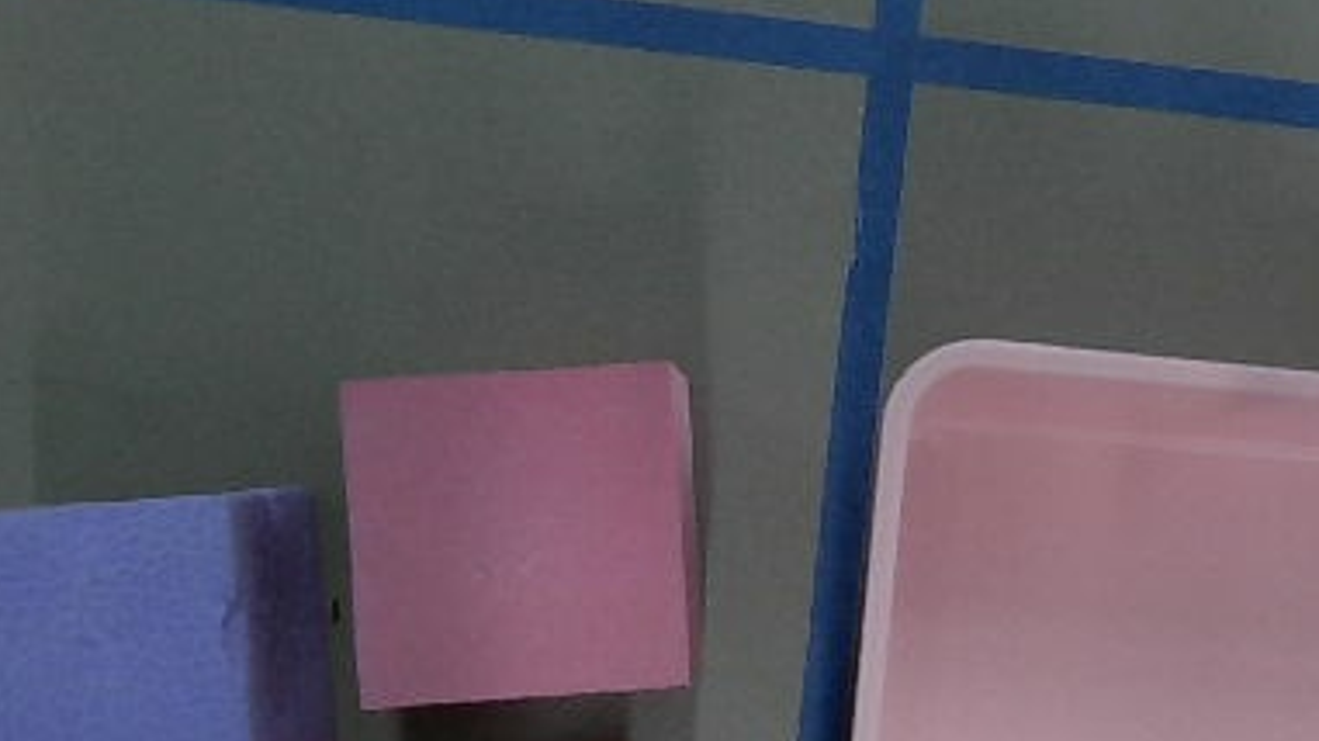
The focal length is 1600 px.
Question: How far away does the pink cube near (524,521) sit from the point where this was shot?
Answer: 28.9 centimeters

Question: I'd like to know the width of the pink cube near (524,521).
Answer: 6.1 centimeters

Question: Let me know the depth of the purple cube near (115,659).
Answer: 28.5 centimeters

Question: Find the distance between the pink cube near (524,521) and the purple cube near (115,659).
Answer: 7.6 centimeters

